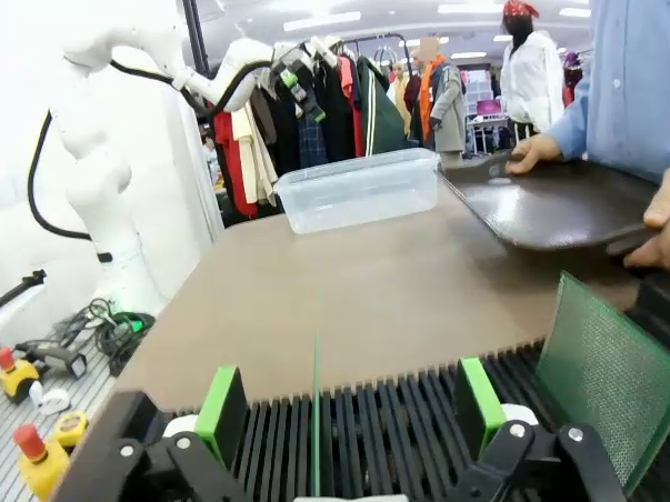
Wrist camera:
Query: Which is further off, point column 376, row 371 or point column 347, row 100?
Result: point column 347, row 100
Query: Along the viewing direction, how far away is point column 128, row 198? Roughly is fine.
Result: 1.8 meters
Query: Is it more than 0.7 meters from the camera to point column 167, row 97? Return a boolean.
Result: true
